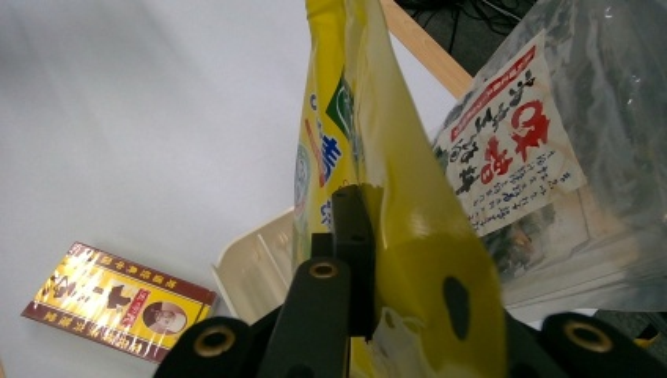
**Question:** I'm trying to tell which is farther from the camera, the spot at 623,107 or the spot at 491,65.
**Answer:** spot at 491,65

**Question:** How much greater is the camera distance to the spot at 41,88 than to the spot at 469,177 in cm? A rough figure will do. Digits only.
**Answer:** 14

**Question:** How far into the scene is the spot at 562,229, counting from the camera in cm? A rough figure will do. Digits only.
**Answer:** 14

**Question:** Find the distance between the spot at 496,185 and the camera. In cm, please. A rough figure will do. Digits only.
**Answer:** 19

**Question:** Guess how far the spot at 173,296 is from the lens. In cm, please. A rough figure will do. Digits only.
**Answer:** 26

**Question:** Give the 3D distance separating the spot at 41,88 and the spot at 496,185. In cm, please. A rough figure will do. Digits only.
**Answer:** 44

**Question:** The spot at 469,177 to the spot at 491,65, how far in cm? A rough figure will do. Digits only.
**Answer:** 8

